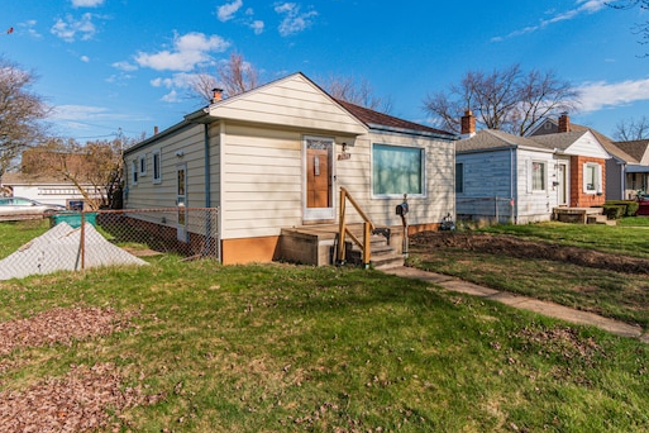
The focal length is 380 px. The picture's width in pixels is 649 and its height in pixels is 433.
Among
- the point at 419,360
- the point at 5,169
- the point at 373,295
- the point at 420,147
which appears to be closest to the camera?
the point at 419,360

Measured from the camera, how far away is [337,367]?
11.5 feet

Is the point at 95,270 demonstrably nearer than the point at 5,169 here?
Yes

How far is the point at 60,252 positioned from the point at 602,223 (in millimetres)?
18157

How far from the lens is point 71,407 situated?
2.98 m

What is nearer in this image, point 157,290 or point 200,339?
point 200,339

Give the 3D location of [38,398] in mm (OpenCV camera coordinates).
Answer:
(-2247, 1421, 3094)

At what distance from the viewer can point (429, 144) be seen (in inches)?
458

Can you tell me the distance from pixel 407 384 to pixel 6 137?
107 feet

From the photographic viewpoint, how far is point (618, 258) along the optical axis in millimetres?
8191

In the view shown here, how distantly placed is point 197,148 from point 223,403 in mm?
6791

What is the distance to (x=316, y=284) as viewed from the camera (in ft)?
20.2

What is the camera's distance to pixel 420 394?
310 centimetres

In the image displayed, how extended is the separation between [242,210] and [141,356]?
4430 millimetres

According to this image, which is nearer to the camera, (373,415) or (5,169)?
(373,415)

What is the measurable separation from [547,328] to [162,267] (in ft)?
20.7

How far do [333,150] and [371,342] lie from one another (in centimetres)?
612

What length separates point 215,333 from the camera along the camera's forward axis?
429cm

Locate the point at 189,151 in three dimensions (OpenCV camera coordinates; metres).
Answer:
(-3.30, -1.61, 9.30)

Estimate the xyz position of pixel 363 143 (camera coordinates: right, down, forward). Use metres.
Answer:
(1.04, -1.94, 9.98)

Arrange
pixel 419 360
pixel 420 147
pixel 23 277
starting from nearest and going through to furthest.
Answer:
pixel 419 360 < pixel 23 277 < pixel 420 147

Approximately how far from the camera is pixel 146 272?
691 cm

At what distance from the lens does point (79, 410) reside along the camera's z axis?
293cm
